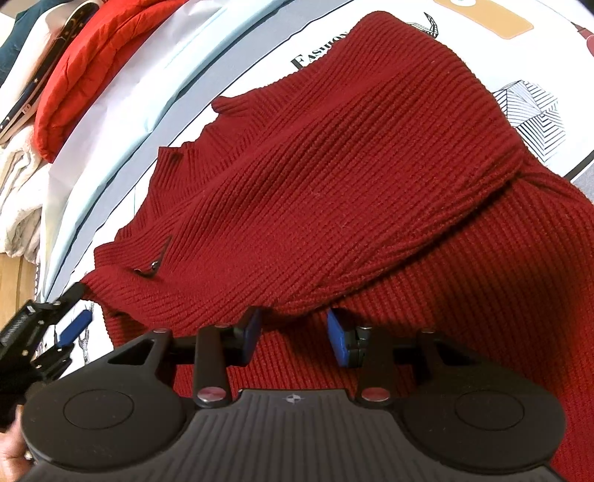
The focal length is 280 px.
Between the dark red ribbed knit sweater at (353,178) and the spot at (358,295), the distance is 7 cm.
Between the spot at (452,270) and the spot at (150,112), the distance is 53 cm.
Along the camera's viewing axis, the dark red ribbed knit sweater at (353,178) is 16 cm out.
In the real scene, the spot at (61,191) and the spot at (503,136) are separated by 86 cm, point to point.
